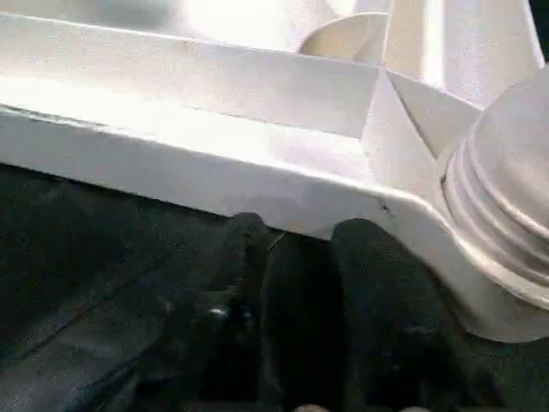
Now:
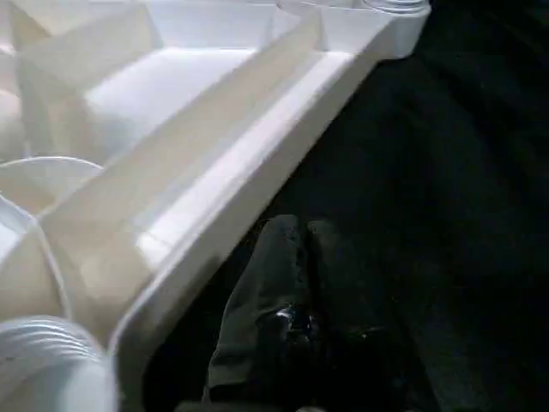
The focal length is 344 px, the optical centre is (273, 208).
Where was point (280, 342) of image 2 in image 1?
on the gripper
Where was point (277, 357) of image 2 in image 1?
on the gripper
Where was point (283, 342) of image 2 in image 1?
on the gripper
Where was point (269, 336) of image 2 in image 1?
on the gripper
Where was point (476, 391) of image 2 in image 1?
on the gripper
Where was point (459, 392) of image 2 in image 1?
on the gripper
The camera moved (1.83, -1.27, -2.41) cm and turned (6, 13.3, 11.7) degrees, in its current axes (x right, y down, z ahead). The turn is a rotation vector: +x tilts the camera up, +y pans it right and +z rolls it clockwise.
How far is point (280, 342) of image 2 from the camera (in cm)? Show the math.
Match in image 1: it moves with the camera, so can't triangulate
Depth by eye ≈ 4.5 cm
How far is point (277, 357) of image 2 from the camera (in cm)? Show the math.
Match in image 1: it moves with the camera, so can't triangulate
Depth by eye ≈ 4.4 cm
